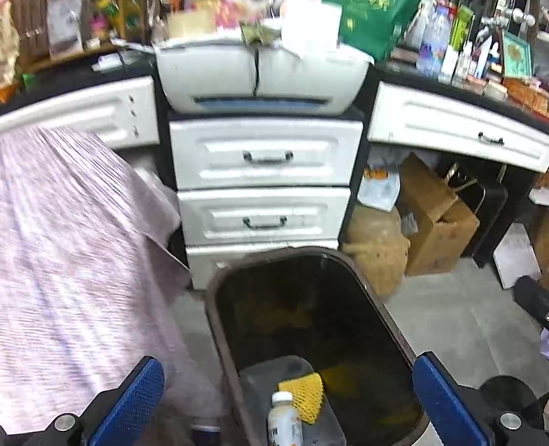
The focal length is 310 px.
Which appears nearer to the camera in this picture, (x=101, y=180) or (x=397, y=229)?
(x=101, y=180)

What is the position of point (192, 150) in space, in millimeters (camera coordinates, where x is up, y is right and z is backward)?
(165, -182, -672)

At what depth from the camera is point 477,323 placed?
0.97m

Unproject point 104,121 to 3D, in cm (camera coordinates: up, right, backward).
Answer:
(23.1, -36.4, -57.7)

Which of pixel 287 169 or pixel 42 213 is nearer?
pixel 42 213

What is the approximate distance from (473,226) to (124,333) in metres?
1.19

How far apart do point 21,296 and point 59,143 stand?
0.27 m

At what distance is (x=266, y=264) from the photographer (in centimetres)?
43.1

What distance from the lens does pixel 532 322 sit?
97.6 centimetres

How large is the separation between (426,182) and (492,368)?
2.408ft

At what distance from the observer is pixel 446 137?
0.73 m

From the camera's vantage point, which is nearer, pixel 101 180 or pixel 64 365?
pixel 64 365

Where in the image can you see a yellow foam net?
[305, 398]

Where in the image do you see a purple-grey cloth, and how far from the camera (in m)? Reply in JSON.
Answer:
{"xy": [34, 257], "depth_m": 0.186}

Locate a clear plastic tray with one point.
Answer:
(323,436)

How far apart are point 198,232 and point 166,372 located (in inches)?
25.69

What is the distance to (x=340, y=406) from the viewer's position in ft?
1.58

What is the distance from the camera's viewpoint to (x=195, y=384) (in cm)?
23.0

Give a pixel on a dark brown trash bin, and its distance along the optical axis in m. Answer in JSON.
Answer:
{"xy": [381, 329], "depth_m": 0.360}

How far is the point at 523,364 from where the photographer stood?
2.693ft

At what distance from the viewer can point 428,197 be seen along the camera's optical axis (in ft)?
3.32
